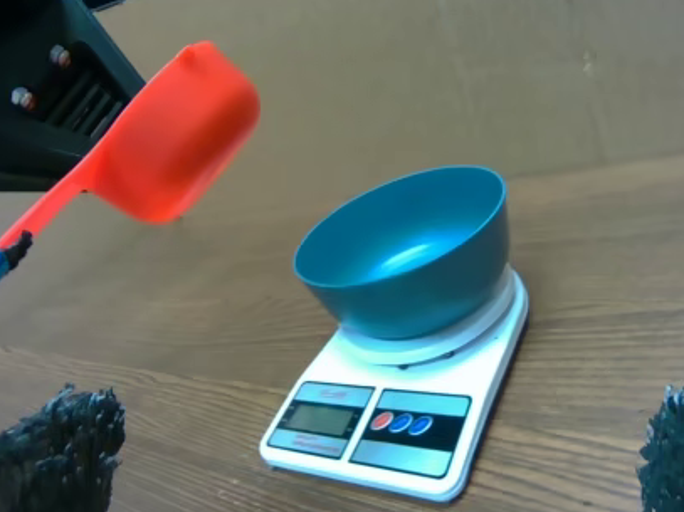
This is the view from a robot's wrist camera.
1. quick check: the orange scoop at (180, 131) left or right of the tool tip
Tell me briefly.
Pretty sure it's left.
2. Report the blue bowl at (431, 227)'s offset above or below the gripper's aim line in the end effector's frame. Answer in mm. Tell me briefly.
You'd move 132 millimetres down.
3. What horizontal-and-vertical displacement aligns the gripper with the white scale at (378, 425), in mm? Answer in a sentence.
Move 8 millimetres left and 189 millimetres down to align with the white scale at (378, 425).
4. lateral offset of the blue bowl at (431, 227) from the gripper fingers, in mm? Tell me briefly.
From here, 33 millimetres right.
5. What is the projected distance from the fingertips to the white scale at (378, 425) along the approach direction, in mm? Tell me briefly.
Around 189 millimetres to go.
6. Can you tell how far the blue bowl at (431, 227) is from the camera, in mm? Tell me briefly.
480 millimetres.
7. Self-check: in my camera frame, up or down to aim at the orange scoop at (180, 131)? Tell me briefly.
I'd say up.
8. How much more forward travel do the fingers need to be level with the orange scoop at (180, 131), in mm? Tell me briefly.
Estimated 87 millimetres.
